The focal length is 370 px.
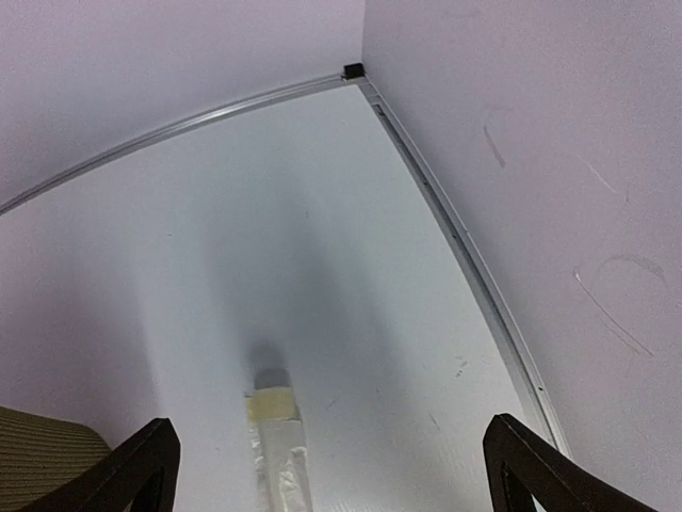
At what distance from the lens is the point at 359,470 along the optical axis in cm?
30.1

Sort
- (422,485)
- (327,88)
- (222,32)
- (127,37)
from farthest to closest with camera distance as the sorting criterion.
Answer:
(327,88), (222,32), (127,37), (422,485)

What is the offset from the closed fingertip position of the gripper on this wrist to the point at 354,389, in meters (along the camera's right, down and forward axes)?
(0.021, 0.075, 0.241)

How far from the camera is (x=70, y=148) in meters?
0.450

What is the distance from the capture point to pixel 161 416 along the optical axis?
0.320 meters

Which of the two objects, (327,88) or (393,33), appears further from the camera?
(327,88)

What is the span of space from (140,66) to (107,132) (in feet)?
0.412

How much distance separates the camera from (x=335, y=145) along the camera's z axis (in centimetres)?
45.8

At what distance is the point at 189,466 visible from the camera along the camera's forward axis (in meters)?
0.300

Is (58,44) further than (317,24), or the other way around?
(317,24)

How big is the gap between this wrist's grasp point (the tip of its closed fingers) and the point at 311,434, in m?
0.252

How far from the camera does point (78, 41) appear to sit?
0.320 m

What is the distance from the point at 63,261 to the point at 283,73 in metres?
0.417

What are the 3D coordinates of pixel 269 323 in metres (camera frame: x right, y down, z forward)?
(-0.065, 0.068, 0.362)

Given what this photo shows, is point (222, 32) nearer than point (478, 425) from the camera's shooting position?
No

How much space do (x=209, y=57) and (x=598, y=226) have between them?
493 millimetres

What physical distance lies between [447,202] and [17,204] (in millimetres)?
653

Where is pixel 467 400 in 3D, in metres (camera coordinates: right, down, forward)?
(0.132, 0.142, 0.327)

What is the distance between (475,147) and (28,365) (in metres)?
0.583

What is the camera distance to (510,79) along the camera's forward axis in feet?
0.857

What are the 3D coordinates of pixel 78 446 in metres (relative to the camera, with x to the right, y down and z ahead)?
(-0.233, 0.173, 0.247)

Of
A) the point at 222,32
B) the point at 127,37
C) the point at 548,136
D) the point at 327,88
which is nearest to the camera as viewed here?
the point at 548,136

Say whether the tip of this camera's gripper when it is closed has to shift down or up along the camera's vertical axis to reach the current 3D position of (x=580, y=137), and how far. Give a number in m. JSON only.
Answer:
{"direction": "up", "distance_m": 0.140}

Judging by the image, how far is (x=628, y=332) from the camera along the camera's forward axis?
219 millimetres

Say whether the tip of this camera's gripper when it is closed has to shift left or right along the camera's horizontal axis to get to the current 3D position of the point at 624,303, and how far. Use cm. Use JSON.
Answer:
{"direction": "right", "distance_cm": 22.3}

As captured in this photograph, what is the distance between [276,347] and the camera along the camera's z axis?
352mm

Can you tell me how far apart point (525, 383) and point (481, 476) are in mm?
108
